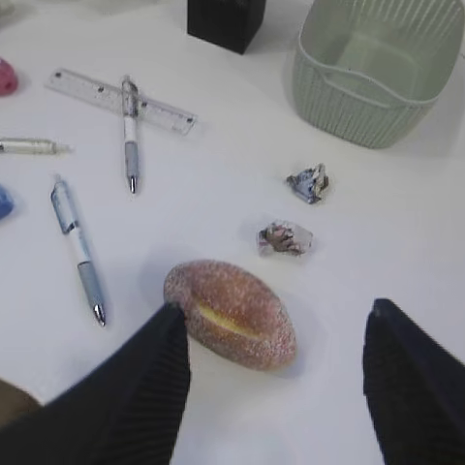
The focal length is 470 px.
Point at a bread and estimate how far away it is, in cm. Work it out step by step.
Location: (236, 317)
Edge pixels: (171, 272), (295, 354)
Size in the image = √((295 - 171)² + (354 - 272)²) = 149 px
Actual size ≈ 11.3 cm
Depth = focal length · actual size / size in the image = 470 · 11.3 / 149 = 35.6 cm
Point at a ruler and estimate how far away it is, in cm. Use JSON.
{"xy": [99, 94], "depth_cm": 48.8}
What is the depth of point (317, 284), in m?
0.423
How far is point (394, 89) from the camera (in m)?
0.570
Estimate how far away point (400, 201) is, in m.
0.487
